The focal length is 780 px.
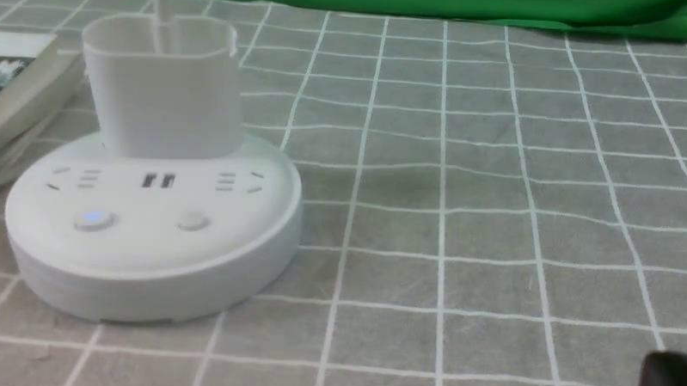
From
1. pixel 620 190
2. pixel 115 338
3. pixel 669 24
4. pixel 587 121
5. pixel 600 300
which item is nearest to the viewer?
pixel 115 338

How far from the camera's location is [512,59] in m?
0.59

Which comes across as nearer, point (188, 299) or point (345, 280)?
point (188, 299)

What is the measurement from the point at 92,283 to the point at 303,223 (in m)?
0.11

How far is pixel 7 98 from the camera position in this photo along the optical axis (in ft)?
1.42

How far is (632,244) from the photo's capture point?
40.2 cm

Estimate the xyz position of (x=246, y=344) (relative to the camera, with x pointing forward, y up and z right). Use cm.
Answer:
(33.5, -6.4, -4.1)

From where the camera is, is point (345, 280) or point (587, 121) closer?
point (345, 280)

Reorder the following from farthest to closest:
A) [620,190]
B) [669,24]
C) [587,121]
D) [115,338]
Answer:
[669,24] > [587,121] > [620,190] > [115,338]

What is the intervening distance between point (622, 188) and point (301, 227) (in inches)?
7.50

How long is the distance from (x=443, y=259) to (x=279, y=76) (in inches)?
8.52

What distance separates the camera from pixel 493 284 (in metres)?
0.37

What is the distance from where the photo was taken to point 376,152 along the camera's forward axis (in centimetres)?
46.7

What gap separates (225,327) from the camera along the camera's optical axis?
343 mm

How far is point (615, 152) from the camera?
47.9 cm

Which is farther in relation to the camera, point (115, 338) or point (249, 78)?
point (249, 78)

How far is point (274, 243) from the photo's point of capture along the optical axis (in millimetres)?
360

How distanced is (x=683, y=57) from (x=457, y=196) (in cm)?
29.3

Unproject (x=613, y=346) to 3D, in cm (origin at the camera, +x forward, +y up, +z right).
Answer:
(34.0, -6.9, 12.0)

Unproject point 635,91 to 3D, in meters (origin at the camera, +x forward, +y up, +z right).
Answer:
(0.551, 0.073, 0.211)

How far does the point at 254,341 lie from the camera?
0.34 m

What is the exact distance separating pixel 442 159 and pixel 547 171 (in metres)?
0.06

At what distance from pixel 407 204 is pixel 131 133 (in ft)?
0.48
